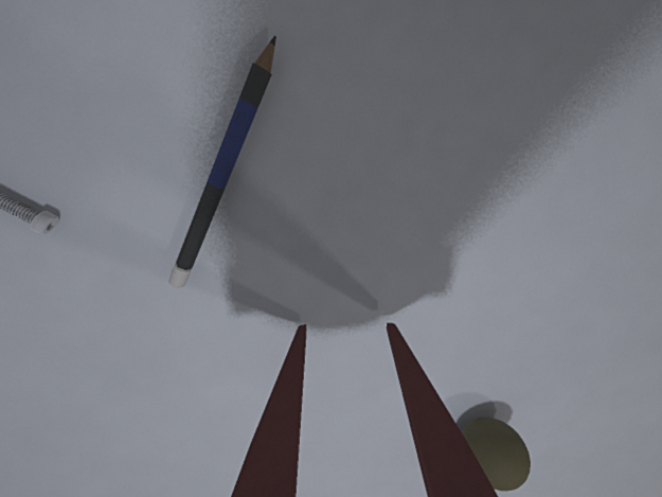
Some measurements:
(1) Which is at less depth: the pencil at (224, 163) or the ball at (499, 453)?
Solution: Measured from the camera, the closer of the pencil at (224, 163) and the ball at (499, 453) is the pencil.
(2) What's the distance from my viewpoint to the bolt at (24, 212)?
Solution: Relative to the camera, the bolt at (24, 212) sits at a depth of 11.8 cm.
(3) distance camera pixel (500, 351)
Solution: Pixel (500, 351) appears at a camera distance of 19.5 cm.
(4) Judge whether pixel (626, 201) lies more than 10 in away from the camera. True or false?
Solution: false
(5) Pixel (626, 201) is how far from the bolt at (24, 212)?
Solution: As the crow flies, the bolt at (24, 212) to pixel (626, 201) is 28.3 cm.
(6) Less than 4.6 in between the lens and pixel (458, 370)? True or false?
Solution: false
